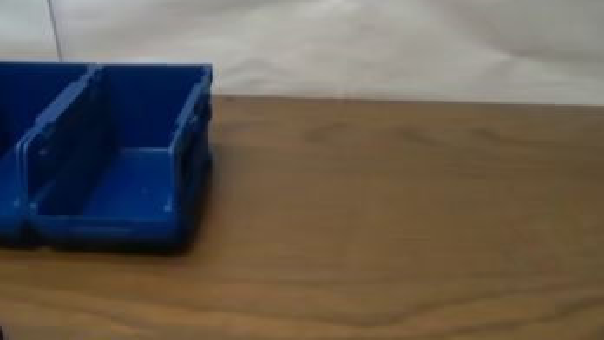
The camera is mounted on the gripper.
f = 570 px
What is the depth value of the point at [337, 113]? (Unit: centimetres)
58.9 cm
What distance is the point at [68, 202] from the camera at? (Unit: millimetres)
393 mm
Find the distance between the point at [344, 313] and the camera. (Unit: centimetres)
34.1 cm
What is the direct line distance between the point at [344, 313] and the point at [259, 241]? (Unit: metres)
0.087 m
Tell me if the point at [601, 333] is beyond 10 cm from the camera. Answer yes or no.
yes
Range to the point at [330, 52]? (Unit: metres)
0.567 m
